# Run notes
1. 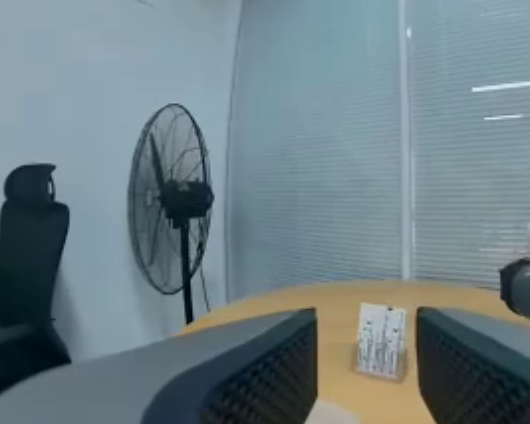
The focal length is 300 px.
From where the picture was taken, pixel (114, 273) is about 172 cm away.
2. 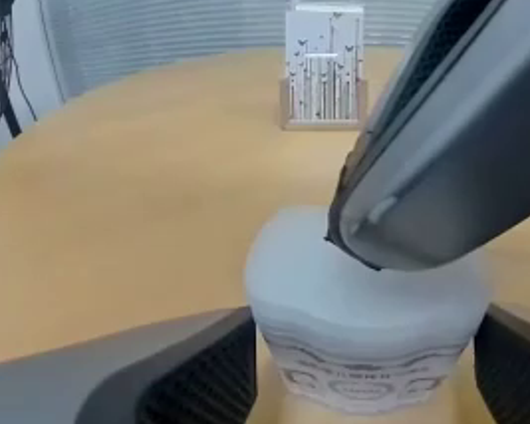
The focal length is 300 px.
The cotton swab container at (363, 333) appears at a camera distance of 7 cm.
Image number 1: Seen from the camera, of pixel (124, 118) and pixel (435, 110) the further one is pixel (124, 118).
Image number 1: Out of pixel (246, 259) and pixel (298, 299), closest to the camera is pixel (298, 299).
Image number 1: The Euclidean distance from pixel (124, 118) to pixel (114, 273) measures 83 cm.
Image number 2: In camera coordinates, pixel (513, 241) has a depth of 16 cm.
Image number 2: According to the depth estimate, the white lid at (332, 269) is 9 cm from the camera.
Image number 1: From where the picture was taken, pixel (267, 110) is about 162 cm away.
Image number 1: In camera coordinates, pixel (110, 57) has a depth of 156 cm.
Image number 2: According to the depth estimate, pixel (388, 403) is 10 cm from the camera.
